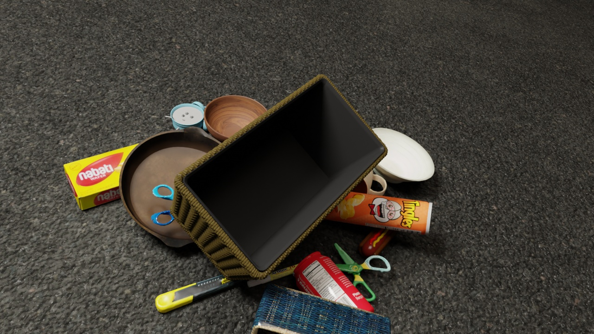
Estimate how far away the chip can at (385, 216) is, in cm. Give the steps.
Opposite edges: (327, 214), (429, 228)
Real span across the view: about 20.0 cm
Span in the image = sqrt((429 - 327)^2 + (228 - 214)^2) = 103 px
Focal length: about 430 px
Depth = focal length * real span / span in the image = 430 * 20.0 / 103 = 83.5 cm
